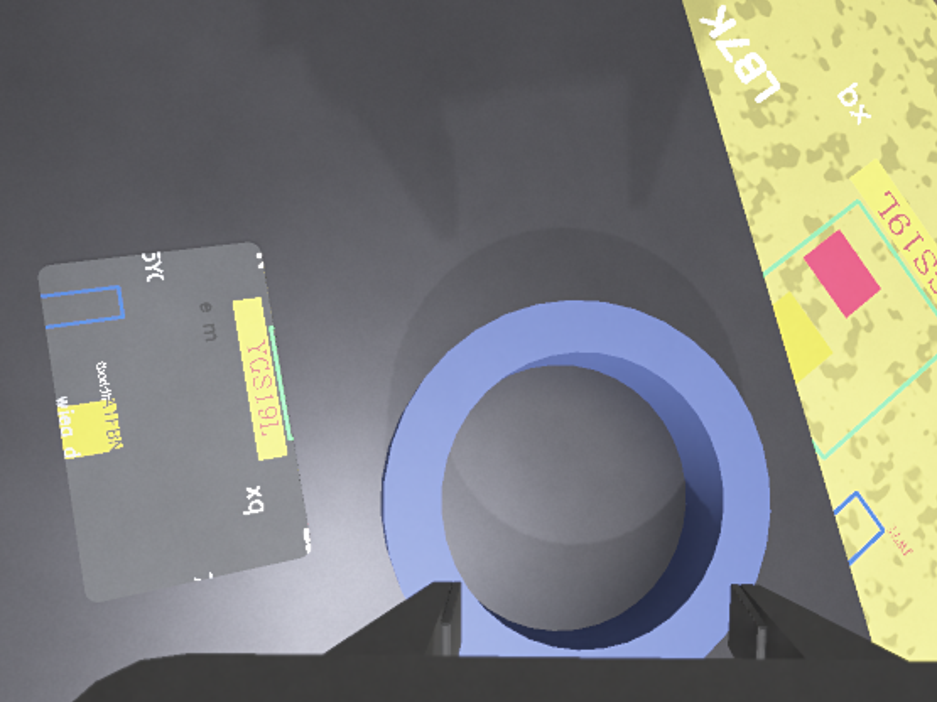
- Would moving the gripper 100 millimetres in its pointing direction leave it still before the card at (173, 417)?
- no
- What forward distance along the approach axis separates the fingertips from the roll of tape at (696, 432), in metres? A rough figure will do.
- 0.09 metres
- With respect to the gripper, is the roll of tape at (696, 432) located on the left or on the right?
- right
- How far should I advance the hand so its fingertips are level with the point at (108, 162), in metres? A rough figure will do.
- 0.09 metres
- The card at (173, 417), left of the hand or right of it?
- left
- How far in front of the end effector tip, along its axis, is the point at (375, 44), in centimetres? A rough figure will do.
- 11 centimetres
